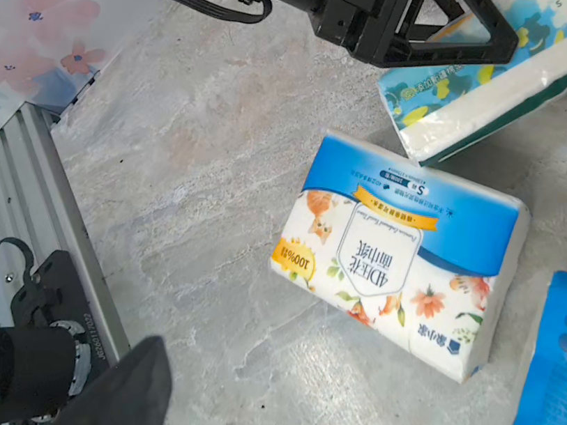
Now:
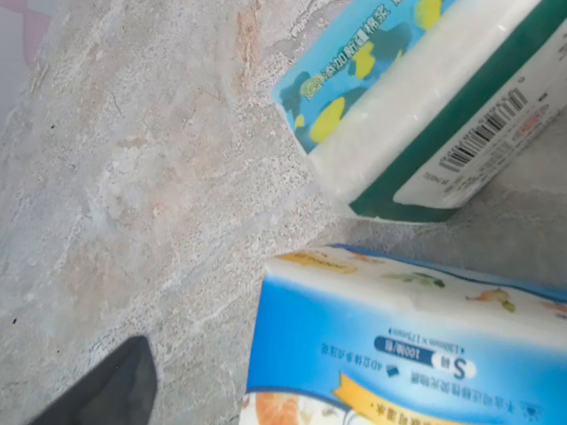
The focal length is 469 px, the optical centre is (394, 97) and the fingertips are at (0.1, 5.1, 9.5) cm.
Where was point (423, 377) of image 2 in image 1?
[401, 191]
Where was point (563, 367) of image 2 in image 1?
[473, 197]
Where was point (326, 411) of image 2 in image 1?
[346, 201]
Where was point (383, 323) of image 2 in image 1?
[386, 165]
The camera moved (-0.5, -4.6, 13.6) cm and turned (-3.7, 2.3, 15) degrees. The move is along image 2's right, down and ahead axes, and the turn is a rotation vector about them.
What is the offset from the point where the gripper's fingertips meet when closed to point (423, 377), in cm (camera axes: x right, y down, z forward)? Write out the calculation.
Match in image 1: (401, 191)
Lens distortion: small
Without the rotation = (401, 191) rotated by (3.7, -2.3, -15) degrees = (402, 158)
Disparity in y = 158 - 377 = -219 px
Pixels from centre = 158 - 97 = 61 px
Depth = (focal length × move down - pixels from centre × move ahead) / disparity = (469 × (-4.6) - 61 × 13.6) / (-219) = (-2157.4 - 829.6) / (-219) = -2987 / (-219) = 13.6 cm
Right of the camera ≈ 0.9 cm
Down from the camera ≈ 7.6 cm
Offset = (right, down, depth) - fingertips = (0.9, 7.6, 13.6) - (0.1, 5.1, 9.5) = (0.8, 2.5, 4.1) cm
Would the fingertips close on that exact spot? no
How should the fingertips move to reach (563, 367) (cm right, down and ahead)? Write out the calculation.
Match in image 1: (473, 197)
Lens distortion: small
Without the rotation = (473, 197) rotated by (3.7, -2.3, -15) degrees = (472, 145)
Disparity in y = 145 - 367 = -222 px
Pixels from centre = 145 - 97 = 48 px
Depth = (focal length × move down - pixels from centre × move ahead) / disparity = (469 × (-4.6) - 48 × 13.6) / (-222) = (-2157.4 - 652.8) / (-222) = -2810.2 / (-222) = 12.7 cm
Right of the camera ≈ 4.6 cm
Down from the camera ≈ 6.9 cm
Offset = (right, down, depth) - fingertips = (4.6, 6.9, 12.7) - (0.1, 5.1, 9.5) = (4.5, 1.8, 3.2) cm
Would the fingertips close on that exact spot? no
